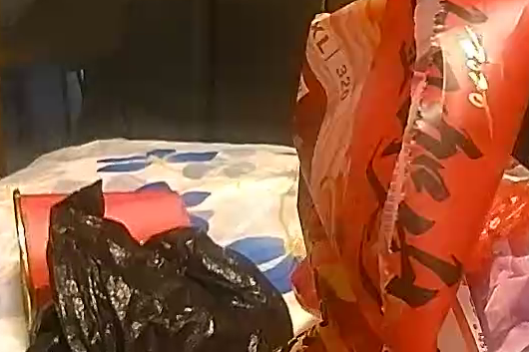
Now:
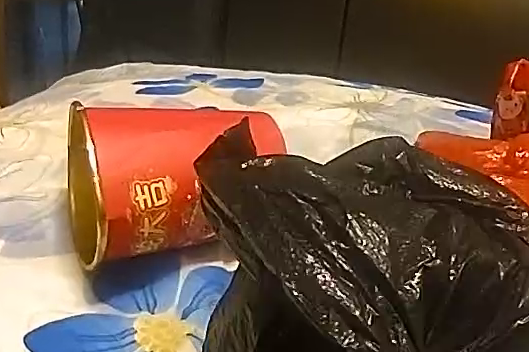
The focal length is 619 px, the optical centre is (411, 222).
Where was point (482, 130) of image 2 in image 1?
hidden
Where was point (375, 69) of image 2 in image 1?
hidden
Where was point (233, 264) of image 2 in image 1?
hidden
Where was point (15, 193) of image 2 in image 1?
out of view
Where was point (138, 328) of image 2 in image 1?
out of view
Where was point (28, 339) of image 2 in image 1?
out of view
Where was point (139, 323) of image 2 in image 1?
out of view
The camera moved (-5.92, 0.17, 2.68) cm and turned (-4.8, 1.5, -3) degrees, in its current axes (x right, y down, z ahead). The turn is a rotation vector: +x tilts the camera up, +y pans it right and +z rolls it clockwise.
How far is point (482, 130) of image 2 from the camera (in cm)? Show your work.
In image 1: hidden, so can't triangulate
Depth by eye ≈ 43.9 cm
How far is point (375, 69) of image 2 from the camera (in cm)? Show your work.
In image 1: hidden, so can't triangulate
Depth by eye ≈ 102.0 cm
